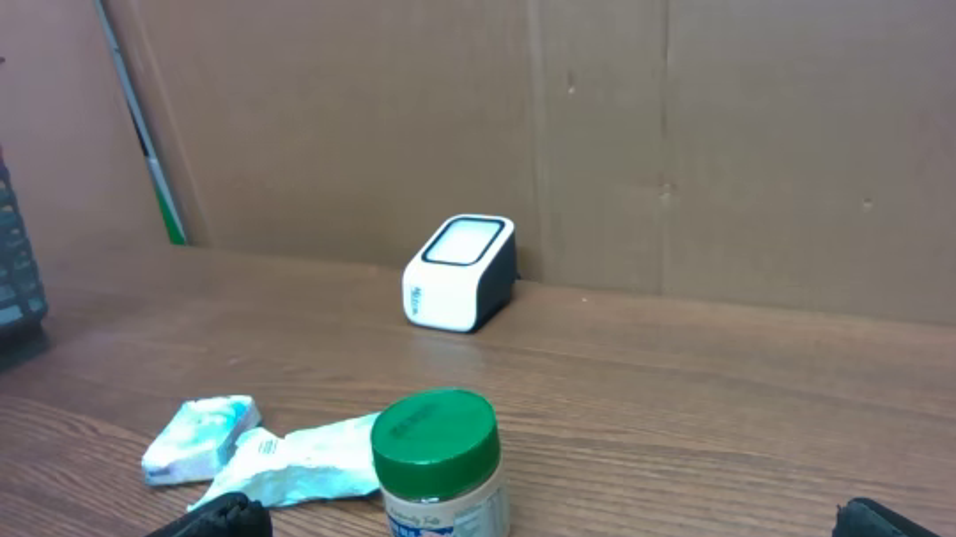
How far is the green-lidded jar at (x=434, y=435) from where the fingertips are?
8.3 in
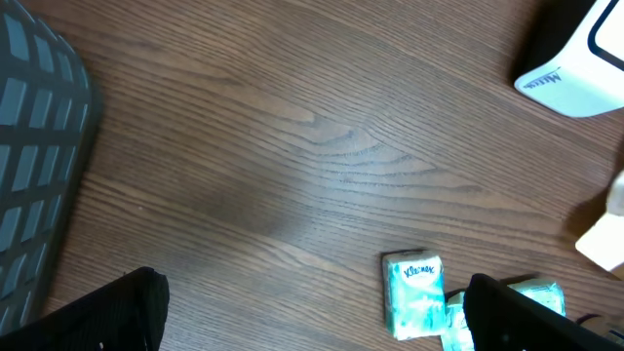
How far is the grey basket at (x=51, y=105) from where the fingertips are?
7.6 in
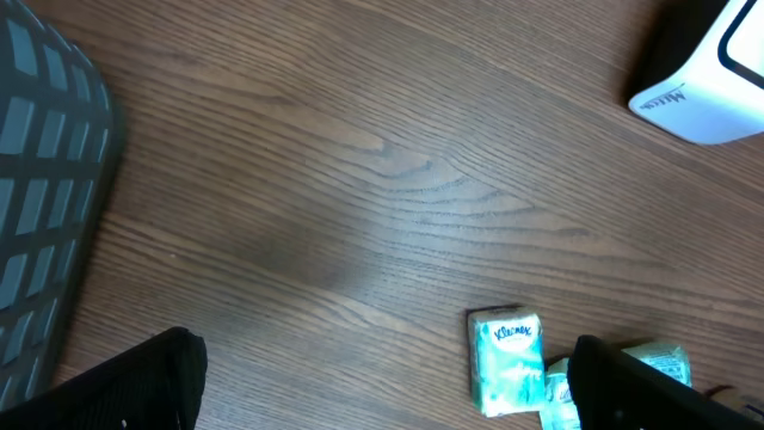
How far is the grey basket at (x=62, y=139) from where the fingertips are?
7.6 in
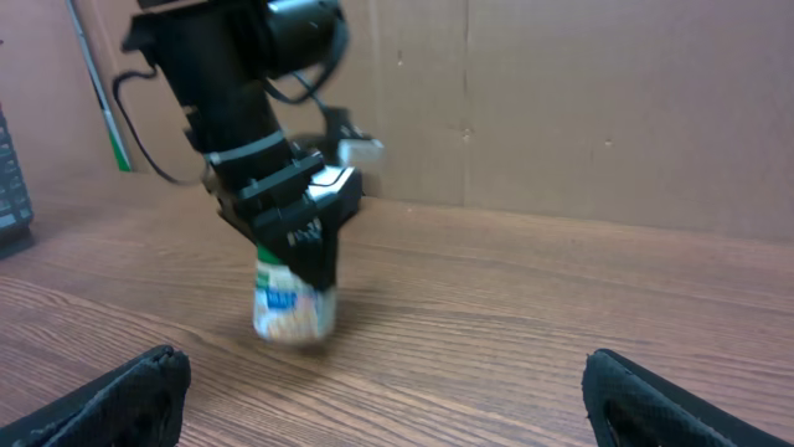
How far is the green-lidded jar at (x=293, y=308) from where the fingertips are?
9.0 in
